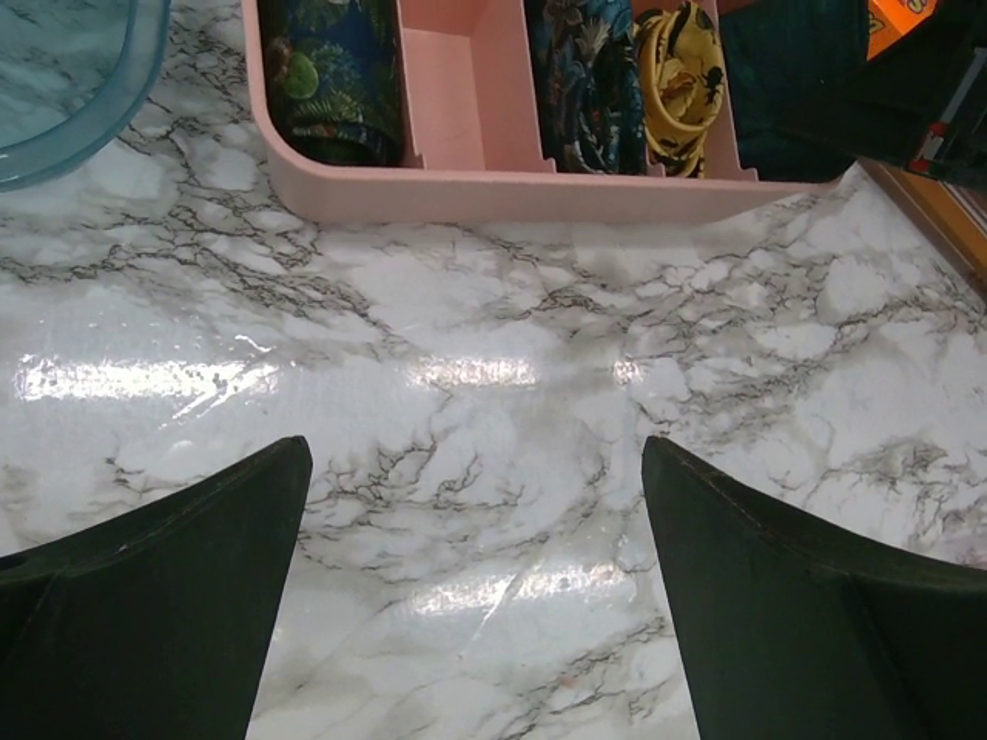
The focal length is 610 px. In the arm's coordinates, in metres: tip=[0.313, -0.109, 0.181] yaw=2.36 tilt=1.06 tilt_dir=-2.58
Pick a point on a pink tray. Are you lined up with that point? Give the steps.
Pink tray: at (457, 142)
Spot straight below the gripper: (361, 457)
Gap right in the image ≈ 0.045 m
Gap up in the image ≈ 0.172 m
Image right, in the arm's axes = (cos(yaw), sin(yaw)) = (cos(2.36), sin(2.36)) = (-0.710, 0.704)
Image up, in the arm's axes = (-sin(yaw), cos(yaw)) = (-0.704, -0.710)
Move = gap right · image right + gap up · image up = 0.045 · (-0.710, 0.704) + 0.172 · (-0.704, -0.710) = (-0.153, -0.090) m
New position = tip + move = (0.313, -0.109) + (-0.153, -0.090) = (0.160, -0.199) m
Distance to move = √((-0.153)² + (-0.090)²) = 0.178 m
Lined up (within 0.02 m)? 0.178 ≥ 0.02, so no
